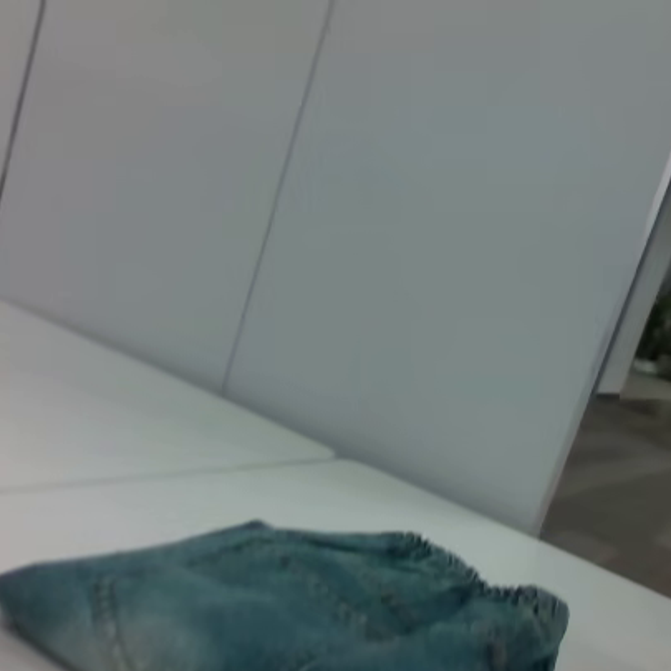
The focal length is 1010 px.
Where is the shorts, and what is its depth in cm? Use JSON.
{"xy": [297, 655], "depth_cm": 43.7}
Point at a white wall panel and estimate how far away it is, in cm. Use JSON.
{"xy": [461, 217], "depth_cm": 101.5}
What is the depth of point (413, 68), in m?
1.04
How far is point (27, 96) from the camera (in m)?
1.30
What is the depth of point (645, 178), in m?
0.93
